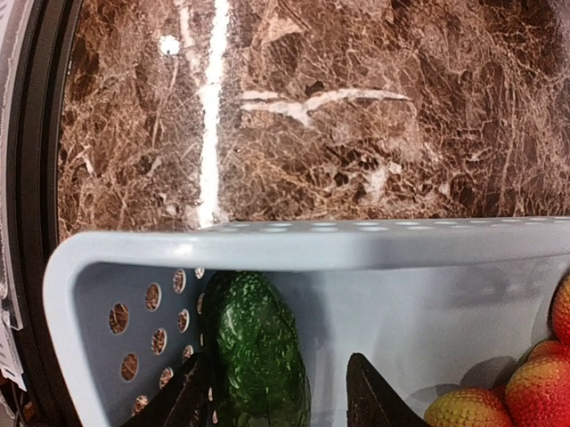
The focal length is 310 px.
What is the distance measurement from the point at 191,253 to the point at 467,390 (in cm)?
13.0

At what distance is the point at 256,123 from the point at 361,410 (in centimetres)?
11.3

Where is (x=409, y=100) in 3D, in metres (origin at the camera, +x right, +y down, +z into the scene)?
(0.056, -0.048, 0.115)

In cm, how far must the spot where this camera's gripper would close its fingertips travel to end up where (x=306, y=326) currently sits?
3.7

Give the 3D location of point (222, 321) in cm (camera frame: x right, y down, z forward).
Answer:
(-1.9, 3.7, 9.8)

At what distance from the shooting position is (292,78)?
121mm

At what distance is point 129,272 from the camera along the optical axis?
0.07 meters

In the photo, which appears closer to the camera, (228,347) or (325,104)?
(228,347)

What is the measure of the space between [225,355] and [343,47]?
130 millimetres

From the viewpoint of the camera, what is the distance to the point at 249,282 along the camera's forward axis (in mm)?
103

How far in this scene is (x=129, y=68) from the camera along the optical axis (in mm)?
130

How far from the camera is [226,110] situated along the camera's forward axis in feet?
0.41

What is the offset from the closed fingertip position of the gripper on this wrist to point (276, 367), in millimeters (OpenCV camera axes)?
(0, 1, 2)

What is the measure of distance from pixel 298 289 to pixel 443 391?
0.318 feet

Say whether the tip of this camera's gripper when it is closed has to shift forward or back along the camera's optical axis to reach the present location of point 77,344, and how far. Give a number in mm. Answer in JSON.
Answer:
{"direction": "back", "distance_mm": 42}

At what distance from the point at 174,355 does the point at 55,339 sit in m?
0.05

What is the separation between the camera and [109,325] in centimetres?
6.4

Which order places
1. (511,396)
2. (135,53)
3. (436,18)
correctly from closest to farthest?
(511,396) → (436,18) → (135,53)

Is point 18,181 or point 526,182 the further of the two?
point 18,181

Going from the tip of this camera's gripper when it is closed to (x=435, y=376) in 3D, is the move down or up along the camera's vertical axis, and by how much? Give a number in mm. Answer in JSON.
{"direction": "down", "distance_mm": 29}

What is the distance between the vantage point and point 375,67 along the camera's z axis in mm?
115

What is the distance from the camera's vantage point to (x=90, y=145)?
13.7 cm

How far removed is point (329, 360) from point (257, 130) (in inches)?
4.26

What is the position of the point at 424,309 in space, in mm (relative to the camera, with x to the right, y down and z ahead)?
(65, 42, 120)

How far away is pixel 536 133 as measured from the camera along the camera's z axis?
10.6cm

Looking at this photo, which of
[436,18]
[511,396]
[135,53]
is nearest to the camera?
[511,396]

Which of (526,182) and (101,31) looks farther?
(101,31)
